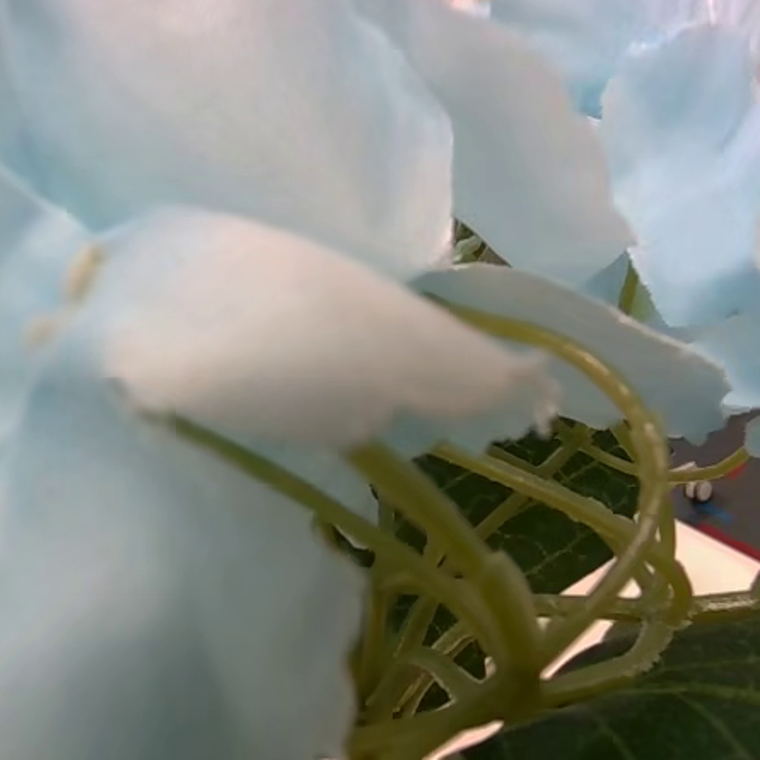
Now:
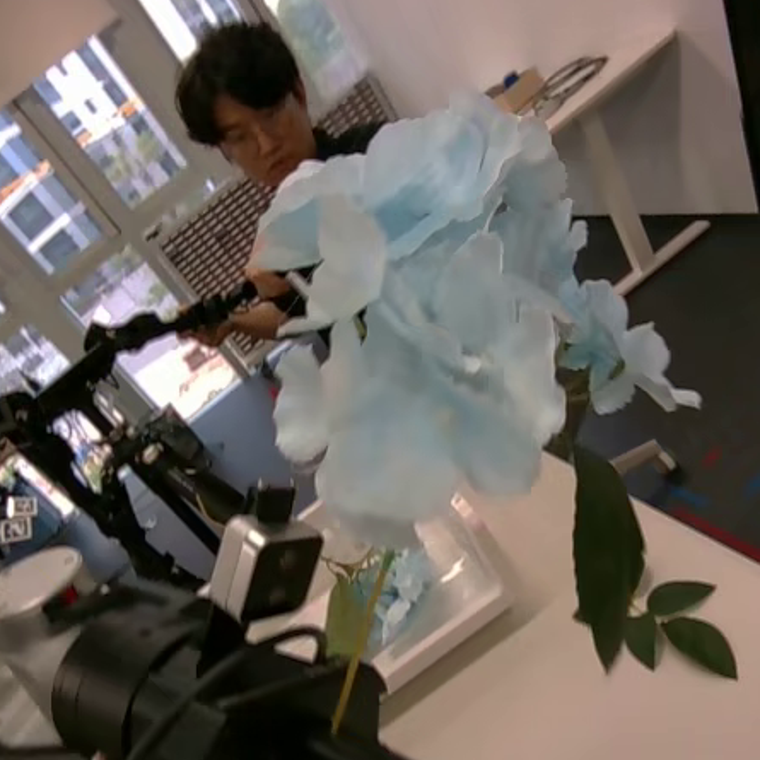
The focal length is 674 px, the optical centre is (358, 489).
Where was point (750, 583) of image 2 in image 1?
out of view
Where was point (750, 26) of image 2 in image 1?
out of view
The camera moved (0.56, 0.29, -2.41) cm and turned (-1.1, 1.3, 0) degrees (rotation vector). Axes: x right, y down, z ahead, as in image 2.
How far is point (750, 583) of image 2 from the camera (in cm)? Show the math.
In image 1: out of view, so can't triangulate
Estimated depth ≈ 57.7 cm
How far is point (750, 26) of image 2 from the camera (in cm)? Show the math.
In image 1: out of view, so can't triangulate
Estimated depth ≈ 72.6 cm
